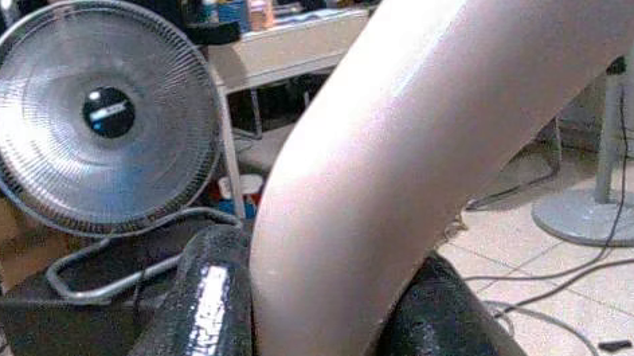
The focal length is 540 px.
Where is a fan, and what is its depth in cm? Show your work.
Position in the image: (96, 121)
Opposite edges: (39, 11), (157, 225)
Size in the image = √((157 − 39)² + (225 − 11)²) = 244 px
Real size ≈ 41.2 cm
Depth = focal length × real size ÷ size in the image = 540 × 41.2 ÷ 244 = 91.2 cm
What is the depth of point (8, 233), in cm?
126.2
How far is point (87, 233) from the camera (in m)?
0.943
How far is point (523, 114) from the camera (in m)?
0.062
